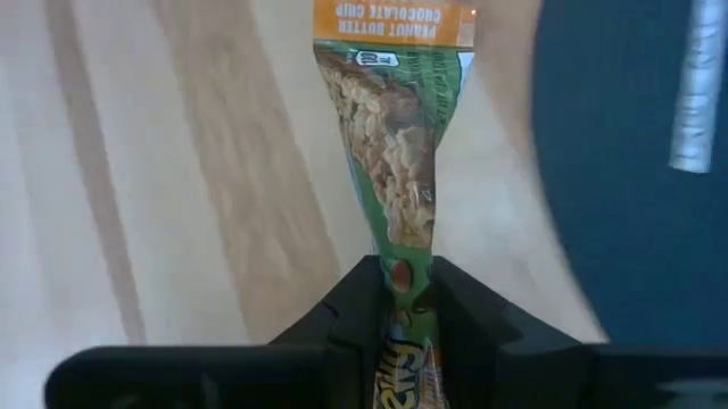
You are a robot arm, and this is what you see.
Taking depth into account, point [256, 108] and point [654, 124] are 172 mm apart.
Between point [256, 108] and the green-and-orange granola bar near [398, 149], the one more in the foreground is the green-and-orange granola bar near [398, 149].
The depth at point [243, 303] is 156 mm.
From where the picture was taken, point [25, 343] is about 163 mm away.
Between point [50, 22] and point [43, 369], the lens is nearest to point [43, 369].
Comparing how far point [482, 367] and point [654, 124] are from the camera, the nearer is point [482, 367].
Measured in 3D, the distance from point [482, 367] to the green-and-orange granola bar near [398, 149] is 49 mm.
